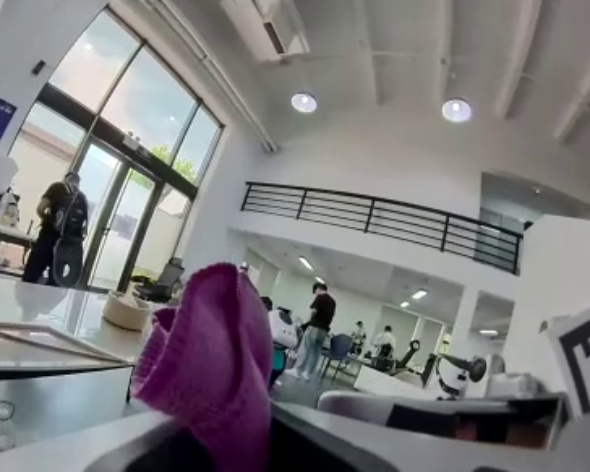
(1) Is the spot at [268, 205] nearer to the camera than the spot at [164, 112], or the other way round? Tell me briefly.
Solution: It's the spot at [164, 112].
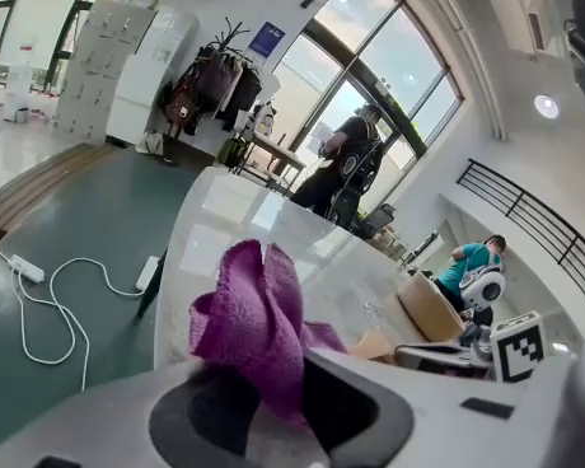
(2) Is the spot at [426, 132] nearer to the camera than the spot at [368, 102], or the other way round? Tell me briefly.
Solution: It's the spot at [368, 102].
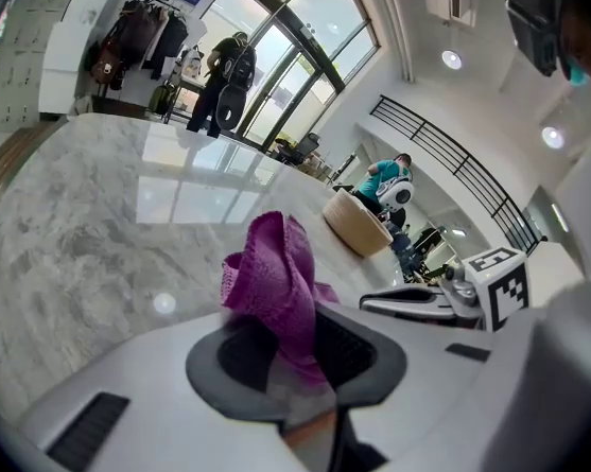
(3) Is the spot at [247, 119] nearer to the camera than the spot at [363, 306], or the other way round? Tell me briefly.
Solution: It's the spot at [363, 306].
